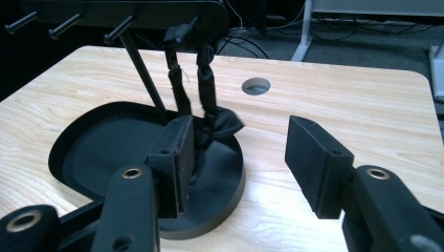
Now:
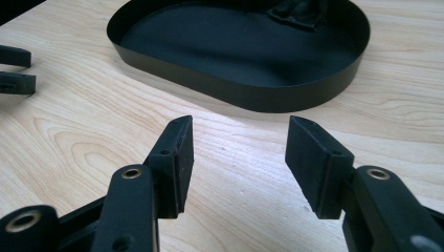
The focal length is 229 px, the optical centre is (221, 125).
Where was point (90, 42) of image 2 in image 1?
[37, 159]
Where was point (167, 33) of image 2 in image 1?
[104, 150]
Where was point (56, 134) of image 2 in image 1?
out of view
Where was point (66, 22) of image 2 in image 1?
[16, 132]
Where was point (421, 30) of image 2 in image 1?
hidden
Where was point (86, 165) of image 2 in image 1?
out of view
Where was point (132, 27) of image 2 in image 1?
[75, 143]
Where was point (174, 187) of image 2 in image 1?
on the gripper
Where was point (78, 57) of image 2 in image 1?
[24, 177]
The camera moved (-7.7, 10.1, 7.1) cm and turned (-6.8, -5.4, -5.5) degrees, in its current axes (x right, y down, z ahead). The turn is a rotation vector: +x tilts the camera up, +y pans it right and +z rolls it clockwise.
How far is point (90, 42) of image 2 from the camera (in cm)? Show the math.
Same point in image 1: (37, 159)
Lens distortion: small
With the camera's turn undone = (37, 159) rotated by (6.8, 5.4, 5.5) degrees = (70, 115)
Parallax in y = 115 - 42 = 73 px
Pixels from centre = 115 - 125 = -10 px
Depth = (focal length * move down - pixels from centre * move ahead) / parallax = (229 * 10.1 - (-10) * 7.1) / 73 = (2312.9 - (-71)) / 73 = 2383.9 / 73 = 32.7 cm
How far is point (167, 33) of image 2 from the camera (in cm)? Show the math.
Same point in image 1: (104, 150)
Lens distortion: small
With the camera's turn undone = (104, 150) rotated by (6.8, 5.4, 5.5) degrees = (130, 112)
Parallax in y = 112 - 33 = 79 px
Pixels from centre = 112 - 125 = -13 px
Depth = (focal length * move down - pixels from centre * move ahead) / parallax = (229 * 10.1 - (-13) * 7.1) / 79 = (2312.9 - (-92.3)) / 79 = 2405.2 / 79 = 30.4 cm
